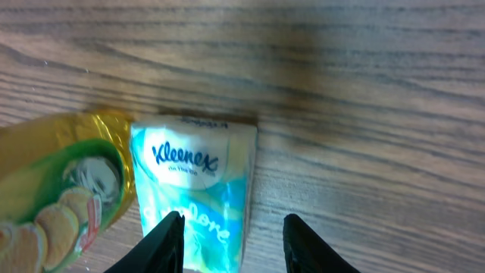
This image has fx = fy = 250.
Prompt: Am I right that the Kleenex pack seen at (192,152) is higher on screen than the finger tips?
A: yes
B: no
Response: A

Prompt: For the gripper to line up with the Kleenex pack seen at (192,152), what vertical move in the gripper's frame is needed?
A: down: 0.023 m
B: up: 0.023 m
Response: B

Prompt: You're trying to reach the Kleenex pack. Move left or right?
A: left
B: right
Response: A

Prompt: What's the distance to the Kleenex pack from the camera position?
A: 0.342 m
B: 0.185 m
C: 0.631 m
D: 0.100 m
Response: D

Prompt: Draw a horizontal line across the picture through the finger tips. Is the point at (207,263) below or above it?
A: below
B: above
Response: A

